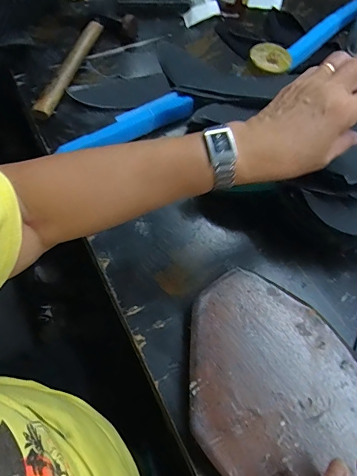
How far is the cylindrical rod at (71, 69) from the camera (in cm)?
56.0
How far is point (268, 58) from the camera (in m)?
0.464
